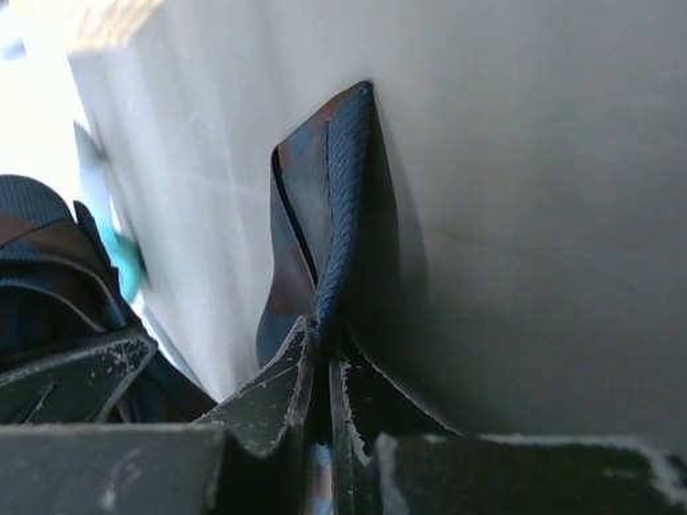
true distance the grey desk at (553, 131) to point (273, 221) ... 10.2 centimetres
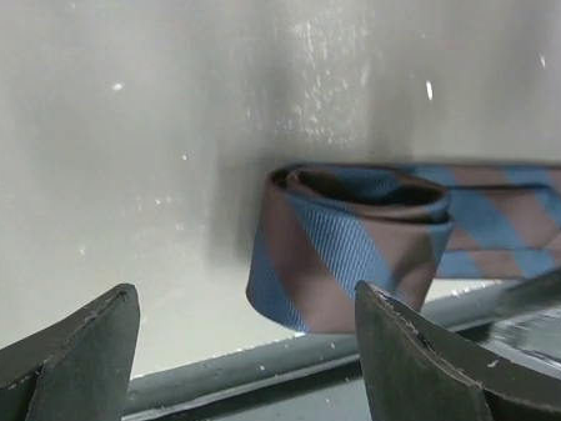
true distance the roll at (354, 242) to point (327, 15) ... 9.7 centimetres
